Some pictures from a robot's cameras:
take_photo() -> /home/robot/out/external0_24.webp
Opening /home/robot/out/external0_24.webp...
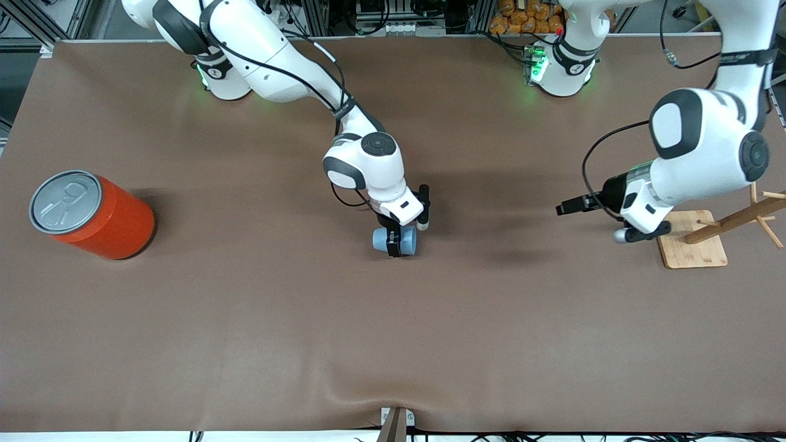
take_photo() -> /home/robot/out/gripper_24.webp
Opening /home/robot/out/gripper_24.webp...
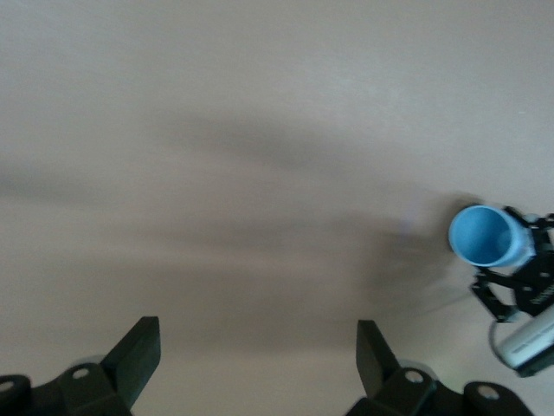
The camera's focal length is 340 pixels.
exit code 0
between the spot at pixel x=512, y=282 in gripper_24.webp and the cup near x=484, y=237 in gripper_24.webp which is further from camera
the cup near x=484, y=237 in gripper_24.webp
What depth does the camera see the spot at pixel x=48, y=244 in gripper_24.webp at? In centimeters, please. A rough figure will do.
31 cm
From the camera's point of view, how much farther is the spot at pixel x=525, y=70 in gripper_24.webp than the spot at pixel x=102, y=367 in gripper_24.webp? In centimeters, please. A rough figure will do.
30 cm
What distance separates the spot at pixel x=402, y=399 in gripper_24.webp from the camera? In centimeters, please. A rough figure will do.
9 cm
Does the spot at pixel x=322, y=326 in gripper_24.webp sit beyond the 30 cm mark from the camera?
yes
